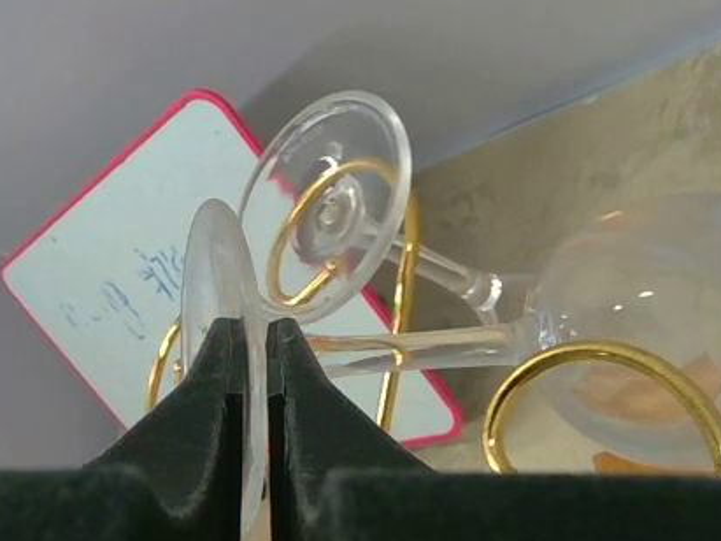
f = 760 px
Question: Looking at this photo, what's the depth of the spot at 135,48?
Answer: 53.9 cm.

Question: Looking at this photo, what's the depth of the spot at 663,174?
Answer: 52.6 cm.

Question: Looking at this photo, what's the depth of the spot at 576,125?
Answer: 58.6 cm.

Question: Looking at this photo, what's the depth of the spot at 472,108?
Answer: 61.6 cm.

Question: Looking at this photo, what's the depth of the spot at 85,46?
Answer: 53.6 cm.

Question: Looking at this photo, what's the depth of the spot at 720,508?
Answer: 3.6 cm.

